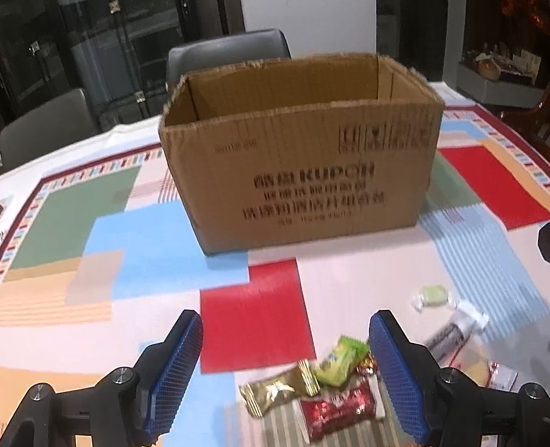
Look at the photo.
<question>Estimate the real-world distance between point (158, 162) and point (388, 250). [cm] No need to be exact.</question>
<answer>about 38 cm</answer>
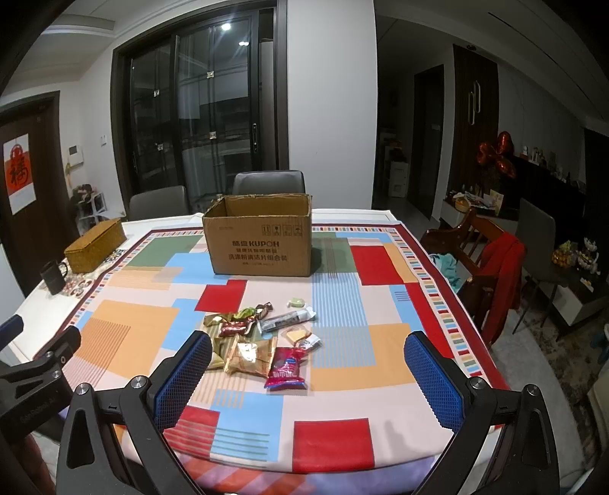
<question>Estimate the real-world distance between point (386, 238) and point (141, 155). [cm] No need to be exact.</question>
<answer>about 211 cm</answer>
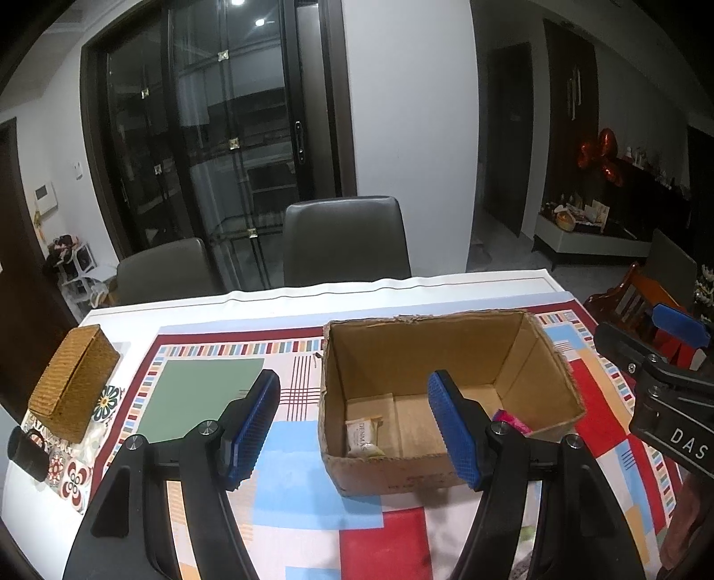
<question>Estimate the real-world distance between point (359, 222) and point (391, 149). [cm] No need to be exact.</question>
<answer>about 52 cm</answer>
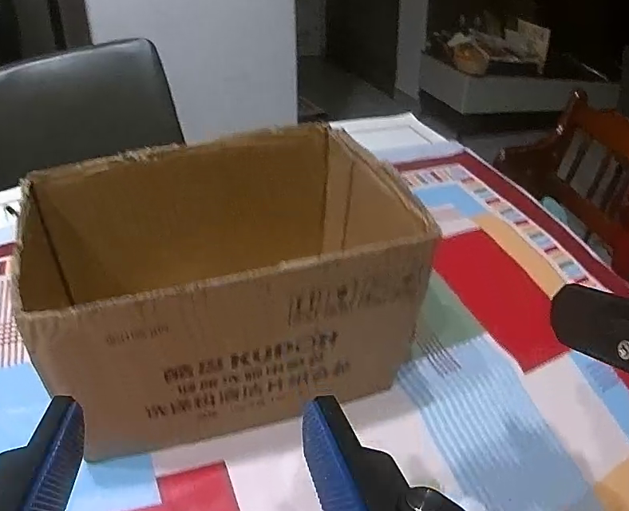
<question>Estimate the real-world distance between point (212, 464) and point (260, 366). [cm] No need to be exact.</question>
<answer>about 8 cm</answer>
